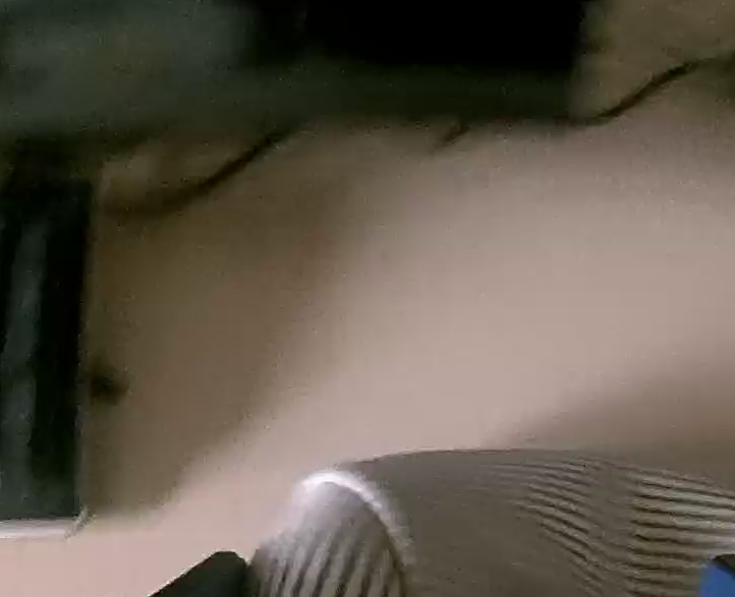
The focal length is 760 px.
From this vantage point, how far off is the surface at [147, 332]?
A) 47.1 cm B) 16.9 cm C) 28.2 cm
C)
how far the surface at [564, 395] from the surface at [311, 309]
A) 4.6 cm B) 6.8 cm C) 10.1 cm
C)
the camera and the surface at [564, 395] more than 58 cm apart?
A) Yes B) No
B)
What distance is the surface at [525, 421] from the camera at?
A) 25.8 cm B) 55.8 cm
A)
